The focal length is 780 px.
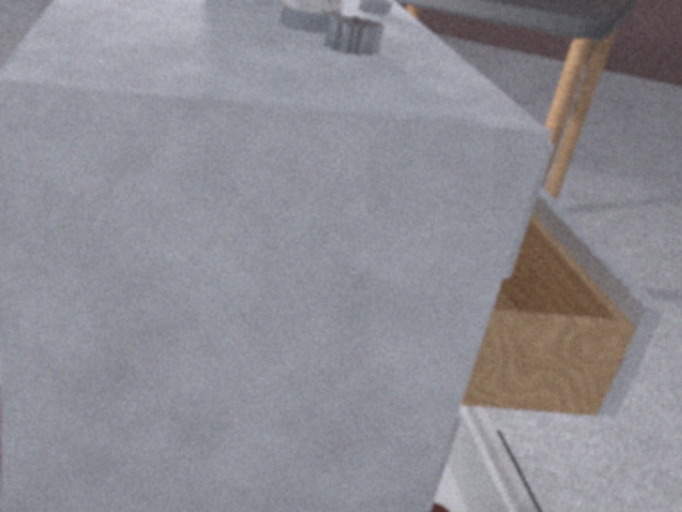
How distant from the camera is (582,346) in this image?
0.564 m

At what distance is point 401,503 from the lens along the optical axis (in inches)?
23.26

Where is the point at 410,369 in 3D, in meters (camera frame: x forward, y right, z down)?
(0.531, 0.043, 0.074)

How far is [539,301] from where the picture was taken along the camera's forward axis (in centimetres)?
67.0

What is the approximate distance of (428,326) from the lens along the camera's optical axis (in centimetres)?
51.6

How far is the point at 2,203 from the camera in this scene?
1.389ft

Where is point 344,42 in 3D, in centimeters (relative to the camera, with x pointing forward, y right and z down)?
(55.3, 0.1, -15.0)

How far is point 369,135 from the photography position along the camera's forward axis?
444mm

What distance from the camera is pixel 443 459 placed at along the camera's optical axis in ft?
1.949

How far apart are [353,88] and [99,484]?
1.066ft

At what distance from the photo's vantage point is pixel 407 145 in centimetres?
45.2

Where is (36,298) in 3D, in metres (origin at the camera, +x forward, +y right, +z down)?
(0.457, -0.187, 0.026)

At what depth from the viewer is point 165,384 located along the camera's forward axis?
50.5 centimetres
